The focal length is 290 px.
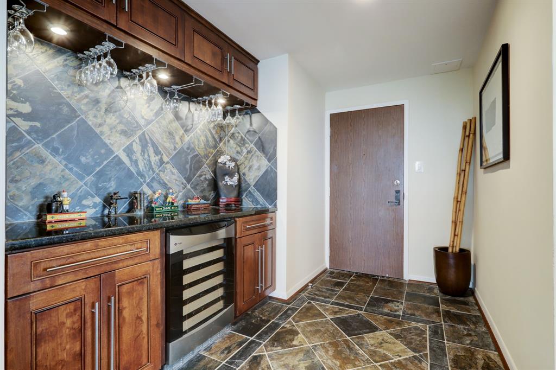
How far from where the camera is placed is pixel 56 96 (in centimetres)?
170

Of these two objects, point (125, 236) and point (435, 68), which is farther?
point (435, 68)

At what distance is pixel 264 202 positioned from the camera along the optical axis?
2922 millimetres

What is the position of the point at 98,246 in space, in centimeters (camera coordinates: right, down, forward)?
(-80, 27, 131)

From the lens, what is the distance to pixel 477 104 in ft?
9.22

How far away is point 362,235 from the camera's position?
11.8ft

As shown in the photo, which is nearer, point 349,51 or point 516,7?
point 516,7

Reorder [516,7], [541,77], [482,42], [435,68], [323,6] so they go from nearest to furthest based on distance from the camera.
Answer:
[541,77] → [516,7] → [323,6] → [482,42] → [435,68]

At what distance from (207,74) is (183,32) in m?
0.32

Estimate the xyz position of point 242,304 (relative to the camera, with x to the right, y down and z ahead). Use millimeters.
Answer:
(-280, 943, 2312)

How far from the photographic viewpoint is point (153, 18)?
5.88 feet

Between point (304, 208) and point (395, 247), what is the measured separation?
3.92 feet

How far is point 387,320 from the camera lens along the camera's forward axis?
235 cm

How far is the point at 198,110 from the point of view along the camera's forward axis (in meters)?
2.48

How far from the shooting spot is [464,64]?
299 cm

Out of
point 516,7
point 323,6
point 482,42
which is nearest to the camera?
point 516,7

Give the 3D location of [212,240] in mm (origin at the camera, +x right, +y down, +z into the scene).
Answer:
(-440, 371, 1976)

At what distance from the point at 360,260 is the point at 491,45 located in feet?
8.14

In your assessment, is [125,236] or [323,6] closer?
[125,236]

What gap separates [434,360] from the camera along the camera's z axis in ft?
5.94

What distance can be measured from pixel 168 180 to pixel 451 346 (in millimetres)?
2393

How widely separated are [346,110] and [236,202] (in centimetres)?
188

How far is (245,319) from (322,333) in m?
0.62
